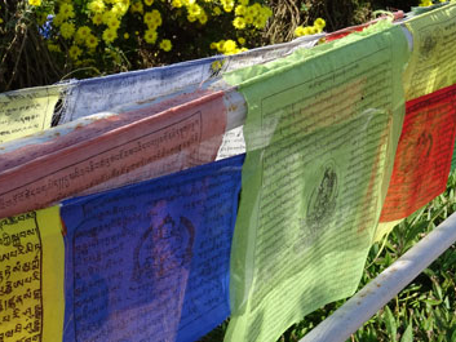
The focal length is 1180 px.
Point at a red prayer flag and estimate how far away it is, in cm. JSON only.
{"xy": [423, 152], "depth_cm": 180.1}
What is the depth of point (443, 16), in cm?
170.7
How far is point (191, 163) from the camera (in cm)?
134.5
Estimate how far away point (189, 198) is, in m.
1.354
